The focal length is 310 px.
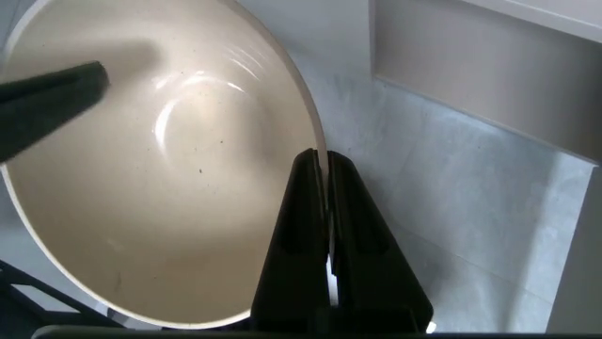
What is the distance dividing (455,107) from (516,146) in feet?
0.621

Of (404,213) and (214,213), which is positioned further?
(404,213)

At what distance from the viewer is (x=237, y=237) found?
17.2 cm

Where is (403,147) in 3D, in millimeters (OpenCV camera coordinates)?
(222, -46, 663)

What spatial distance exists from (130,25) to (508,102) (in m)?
0.560

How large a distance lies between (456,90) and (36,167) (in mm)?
564

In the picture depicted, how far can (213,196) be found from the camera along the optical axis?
0.609 ft

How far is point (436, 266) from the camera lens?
0.644 meters

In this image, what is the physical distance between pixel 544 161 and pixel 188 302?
0.696 meters

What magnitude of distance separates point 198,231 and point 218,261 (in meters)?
0.024

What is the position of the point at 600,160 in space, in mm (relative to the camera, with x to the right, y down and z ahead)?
(462, -12, 468)

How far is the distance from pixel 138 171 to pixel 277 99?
9.6 cm

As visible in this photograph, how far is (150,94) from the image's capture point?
175 mm

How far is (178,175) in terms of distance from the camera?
0.188 metres

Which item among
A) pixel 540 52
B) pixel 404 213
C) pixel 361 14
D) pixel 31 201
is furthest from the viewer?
pixel 404 213

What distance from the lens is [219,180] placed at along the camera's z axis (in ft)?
0.608

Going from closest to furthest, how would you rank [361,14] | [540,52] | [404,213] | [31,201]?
[31,201]
[361,14]
[540,52]
[404,213]

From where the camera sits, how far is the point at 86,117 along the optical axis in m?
0.161

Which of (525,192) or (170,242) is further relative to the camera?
(525,192)

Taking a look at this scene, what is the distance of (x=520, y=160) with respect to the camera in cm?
60.5

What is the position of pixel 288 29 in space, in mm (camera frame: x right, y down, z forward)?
(-18, -213, 470)

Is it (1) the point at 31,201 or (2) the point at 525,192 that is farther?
(2) the point at 525,192

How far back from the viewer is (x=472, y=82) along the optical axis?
518 millimetres
